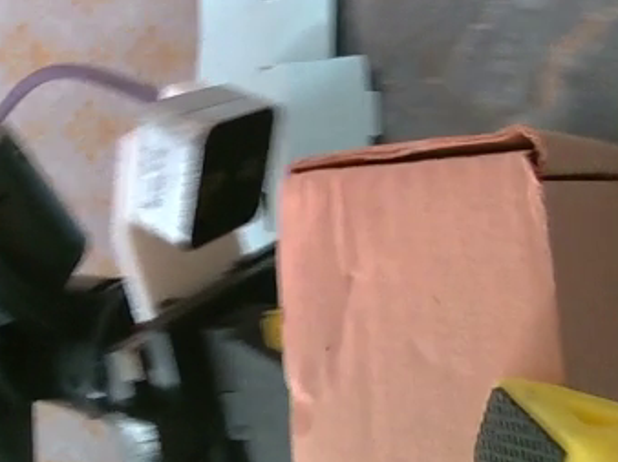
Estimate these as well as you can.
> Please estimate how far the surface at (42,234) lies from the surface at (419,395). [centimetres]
18.4 centimetres
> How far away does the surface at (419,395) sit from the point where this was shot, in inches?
4.6 inches
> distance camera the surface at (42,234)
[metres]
0.259 metres
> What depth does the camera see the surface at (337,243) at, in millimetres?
123 millimetres
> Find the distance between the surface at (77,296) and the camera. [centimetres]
27.5 centimetres
